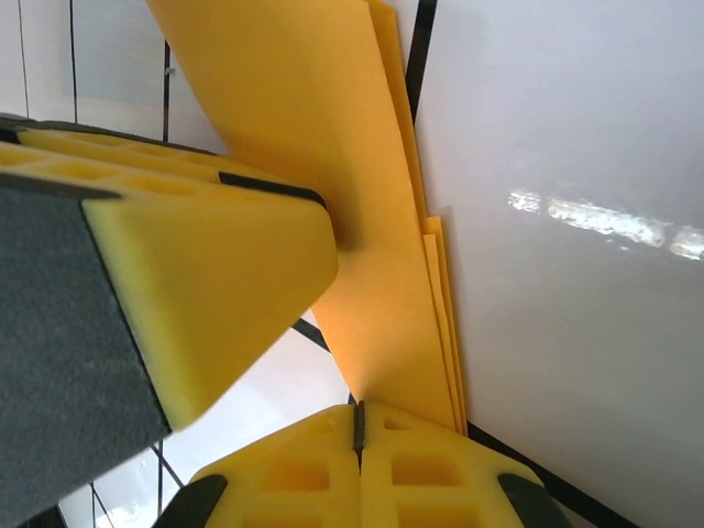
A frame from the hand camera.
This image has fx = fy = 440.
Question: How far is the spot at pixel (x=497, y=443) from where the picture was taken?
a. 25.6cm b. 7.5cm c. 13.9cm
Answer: b. 7.5cm

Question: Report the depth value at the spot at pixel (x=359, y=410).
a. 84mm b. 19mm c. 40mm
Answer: a. 84mm

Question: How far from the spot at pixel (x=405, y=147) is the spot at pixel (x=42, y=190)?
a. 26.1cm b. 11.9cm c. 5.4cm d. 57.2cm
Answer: c. 5.4cm

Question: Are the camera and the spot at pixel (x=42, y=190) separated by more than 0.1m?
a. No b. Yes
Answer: a. No

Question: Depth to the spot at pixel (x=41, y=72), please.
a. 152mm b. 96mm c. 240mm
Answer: c. 240mm

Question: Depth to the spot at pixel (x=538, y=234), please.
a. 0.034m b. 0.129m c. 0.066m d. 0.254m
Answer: c. 0.066m

